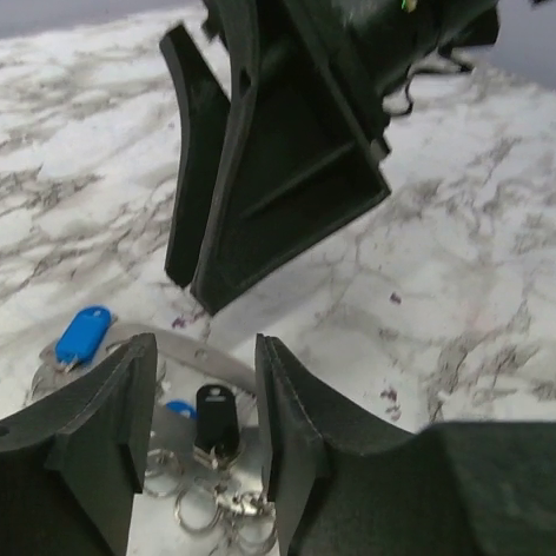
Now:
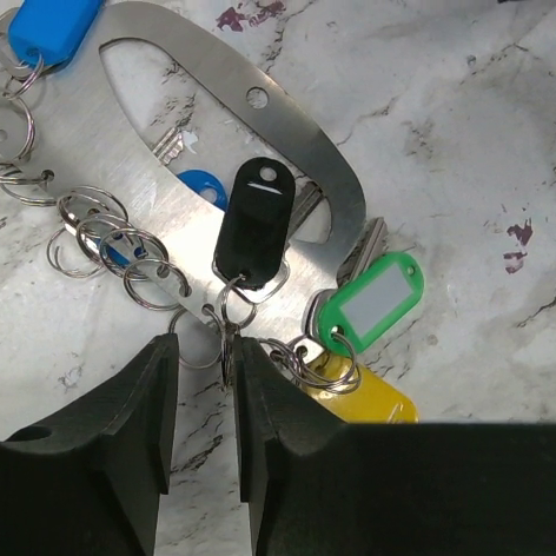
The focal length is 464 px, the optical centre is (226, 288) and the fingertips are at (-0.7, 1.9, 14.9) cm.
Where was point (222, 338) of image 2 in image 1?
[214, 497]
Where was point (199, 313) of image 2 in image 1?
[193, 485]
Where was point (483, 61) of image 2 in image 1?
[324, 314]
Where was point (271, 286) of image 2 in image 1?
[237, 455]
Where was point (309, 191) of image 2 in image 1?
[247, 397]
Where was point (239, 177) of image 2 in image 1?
[198, 397]
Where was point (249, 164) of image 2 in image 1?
[202, 389]
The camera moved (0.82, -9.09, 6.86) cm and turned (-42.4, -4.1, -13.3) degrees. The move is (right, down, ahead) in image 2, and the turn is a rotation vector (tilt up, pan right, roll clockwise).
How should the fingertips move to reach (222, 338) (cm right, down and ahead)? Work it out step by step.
Match in image 1: (214, 497)
Lens distortion: small
With the camera's turn undone = (214, 497) rotated by (42.4, 4.1, 13.3) degrees = (243, 135)
Disparity in y = 135 - 338 = -203 px
Pixels from centre = 135 - 288 = -153 px
Depth = (focal length * move down - pixels from centre * move ahead) / disparity = (464 * (-9.09) - (-153) * 6.86) / (-203) = (-4217.76 - (-1049.58)) / (-203) = -3168.18 / (-203) = 15.6 cm
Right of the camera = (x - centre x) * depth / focal length = (222 - 226) * 15.6 / 464 = -0.1 cm
Down from the camera = (y - centre y) * depth / focal length = (338 - 288) * 15.6 / 464 = 1.7 cm
Offset = (right, down, depth) - fingertips = (-0.1, 1.7, 15.6) - (-0.7, 1.9, 14.9) = (0.6, -0.2, 0.7) cm
Is that point where the fingertips would close? maybe
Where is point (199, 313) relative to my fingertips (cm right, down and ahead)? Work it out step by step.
Match in image 1: (193, 485)
Lens distortion: small
With the camera's turn undone = (193, 485) rotated by (42.4, 4.1, 13.3) degrees = (225, 119)
Disparity in y = 119 - 313 = -194 px
Pixels from centre = 119 - 288 = -169 px
Depth = (focal length * move down - pixels from centre * move ahead) / disparity = (464 * (-9.09) - (-169) * 6.86) / (-194) = (-4217.76 - (-1159.34)) / (-194) = -3058.42 / (-194) = 15.8 cm
Right of the camera = (x - centre x) * depth / focal length = (199 - 226) * 15.8 / 464 = -0.9 cm
Down from the camera = (y - centre y) * depth / focal length = (313 - 288) * 15.8 / 464 = 0.9 cm
Offset = (right, down, depth) - fingertips = (-0.9, 0.9, 15.8) - (-0.7, 1.9, 14.9) = (-0.2, -1.0, 0.9) cm
Is that point where the fingertips would close? maybe
